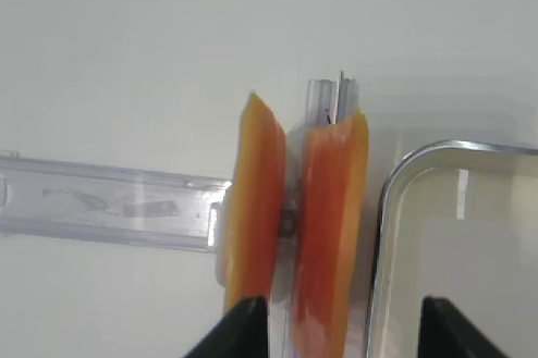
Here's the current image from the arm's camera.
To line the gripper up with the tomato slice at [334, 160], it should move 0.2cm to the left and 1.7cm up.
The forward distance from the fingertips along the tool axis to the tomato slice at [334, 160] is 6.6cm.
